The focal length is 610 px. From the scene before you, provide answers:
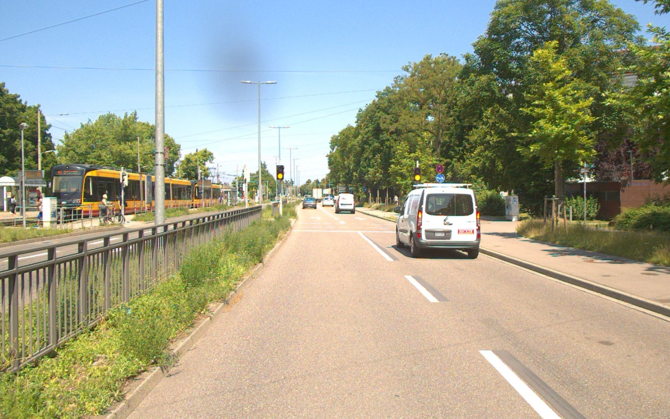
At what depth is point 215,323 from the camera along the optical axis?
7.28 metres

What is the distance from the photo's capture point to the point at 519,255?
15.3m

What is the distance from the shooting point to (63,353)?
5145 mm

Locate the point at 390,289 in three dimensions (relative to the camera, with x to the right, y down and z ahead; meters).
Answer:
(0.95, 1.29, 10.38)

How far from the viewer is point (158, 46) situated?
10716mm

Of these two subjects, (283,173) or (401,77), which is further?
(401,77)

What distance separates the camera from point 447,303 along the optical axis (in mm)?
8836

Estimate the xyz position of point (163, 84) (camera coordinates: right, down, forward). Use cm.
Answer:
(-300, -208, 1074)

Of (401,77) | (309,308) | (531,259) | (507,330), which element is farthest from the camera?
(401,77)

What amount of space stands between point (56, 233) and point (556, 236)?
19.8 m

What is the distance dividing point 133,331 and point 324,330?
247 cm

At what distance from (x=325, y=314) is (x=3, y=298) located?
14.1 feet

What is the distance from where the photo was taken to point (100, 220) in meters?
39.1

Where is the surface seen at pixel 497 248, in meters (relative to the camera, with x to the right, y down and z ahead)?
(4.53, 1.05, 17.04)

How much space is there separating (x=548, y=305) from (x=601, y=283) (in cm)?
218

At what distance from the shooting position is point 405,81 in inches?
2495

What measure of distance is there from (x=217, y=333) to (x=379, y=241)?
1476cm

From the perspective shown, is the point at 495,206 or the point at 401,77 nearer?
the point at 495,206

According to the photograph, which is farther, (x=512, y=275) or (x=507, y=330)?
(x=512, y=275)

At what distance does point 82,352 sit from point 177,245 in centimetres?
507

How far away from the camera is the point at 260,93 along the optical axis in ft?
133

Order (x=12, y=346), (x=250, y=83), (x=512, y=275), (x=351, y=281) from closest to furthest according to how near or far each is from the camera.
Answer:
1. (x=12, y=346)
2. (x=351, y=281)
3. (x=512, y=275)
4. (x=250, y=83)

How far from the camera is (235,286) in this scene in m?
9.43
